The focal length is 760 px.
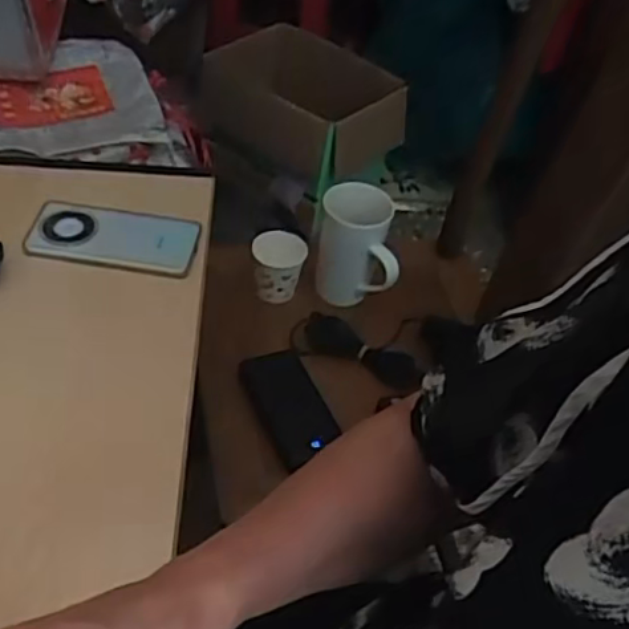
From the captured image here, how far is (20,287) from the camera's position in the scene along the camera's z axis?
0.70 m

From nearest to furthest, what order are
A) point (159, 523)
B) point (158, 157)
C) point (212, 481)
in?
point (159, 523) < point (212, 481) < point (158, 157)

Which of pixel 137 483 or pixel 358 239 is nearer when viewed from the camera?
pixel 137 483

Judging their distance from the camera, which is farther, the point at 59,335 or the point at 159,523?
the point at 59,335

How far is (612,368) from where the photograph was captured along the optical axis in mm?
319

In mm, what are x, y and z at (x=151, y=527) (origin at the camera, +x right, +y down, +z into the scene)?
(-124, 162, 563)

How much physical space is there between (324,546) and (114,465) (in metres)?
0.28

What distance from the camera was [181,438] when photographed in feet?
2.04

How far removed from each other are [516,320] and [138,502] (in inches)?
12.85

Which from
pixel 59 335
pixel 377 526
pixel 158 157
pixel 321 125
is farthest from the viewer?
pixel 321 125

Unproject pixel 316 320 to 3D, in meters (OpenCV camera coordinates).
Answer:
(0.002, 0.008, 0.973)

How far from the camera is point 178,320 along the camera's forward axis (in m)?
0.70

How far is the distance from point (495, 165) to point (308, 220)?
817mm

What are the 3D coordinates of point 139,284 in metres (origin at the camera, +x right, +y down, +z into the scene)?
(-0.169, -0.029, 0.726)

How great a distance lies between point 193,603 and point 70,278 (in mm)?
480

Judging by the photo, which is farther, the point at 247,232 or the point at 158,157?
the point at 247,232

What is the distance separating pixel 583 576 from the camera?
0.27 m

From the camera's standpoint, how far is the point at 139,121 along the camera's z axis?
122.2 cm

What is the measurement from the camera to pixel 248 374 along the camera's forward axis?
2.909 ft

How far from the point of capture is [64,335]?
0.67 m

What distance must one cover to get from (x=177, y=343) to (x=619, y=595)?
49.0 centimetres

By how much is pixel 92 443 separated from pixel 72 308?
0.15 meters

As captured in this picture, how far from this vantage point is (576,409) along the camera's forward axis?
0.34 metres
